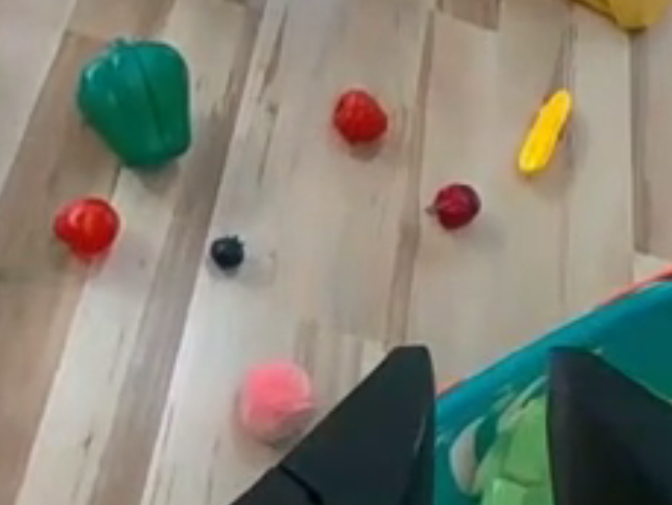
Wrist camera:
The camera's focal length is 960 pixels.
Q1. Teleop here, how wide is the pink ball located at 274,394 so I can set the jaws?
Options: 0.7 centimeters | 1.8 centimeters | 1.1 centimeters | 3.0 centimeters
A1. 3.0 centimeters

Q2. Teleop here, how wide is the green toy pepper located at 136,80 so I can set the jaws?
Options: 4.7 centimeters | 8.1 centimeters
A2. 4.7 centimeters

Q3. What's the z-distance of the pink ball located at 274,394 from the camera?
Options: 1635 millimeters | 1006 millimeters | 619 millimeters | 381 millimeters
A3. 381 millimeters

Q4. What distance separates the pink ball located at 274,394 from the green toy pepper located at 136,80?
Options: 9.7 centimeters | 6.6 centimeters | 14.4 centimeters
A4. 14.4 centimeters

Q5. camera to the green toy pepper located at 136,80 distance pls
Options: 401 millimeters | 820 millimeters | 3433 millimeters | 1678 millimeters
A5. 401 millimeters

